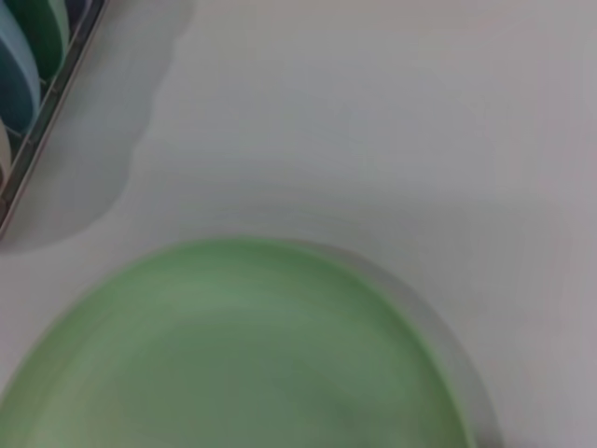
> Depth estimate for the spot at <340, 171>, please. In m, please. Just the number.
0.265
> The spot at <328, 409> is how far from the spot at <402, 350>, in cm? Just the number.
3.7
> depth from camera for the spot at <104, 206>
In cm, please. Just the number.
29.8
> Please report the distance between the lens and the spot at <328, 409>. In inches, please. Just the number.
8.7
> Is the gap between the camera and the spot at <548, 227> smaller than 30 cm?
Yes.
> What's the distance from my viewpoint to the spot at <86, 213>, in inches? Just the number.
11.8
